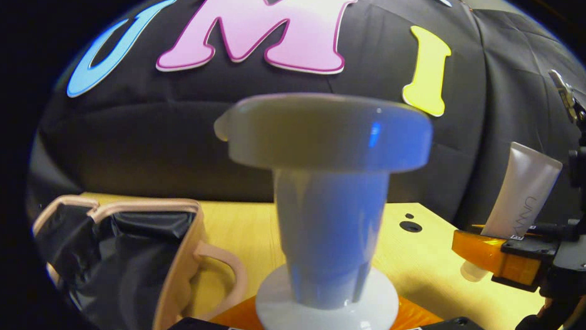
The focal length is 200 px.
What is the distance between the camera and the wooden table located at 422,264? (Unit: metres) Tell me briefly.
0.252 m, roughly.
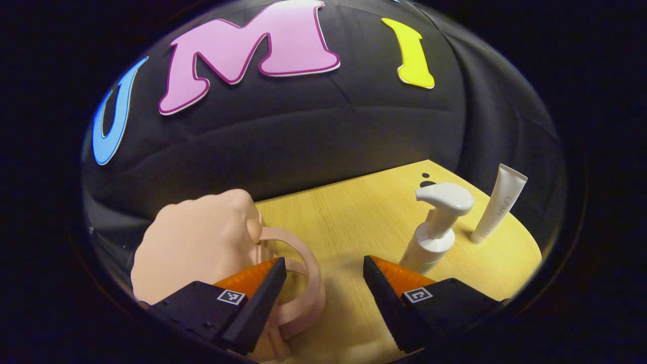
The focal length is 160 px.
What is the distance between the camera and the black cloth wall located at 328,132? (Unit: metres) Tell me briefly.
0.352 m, roughly.
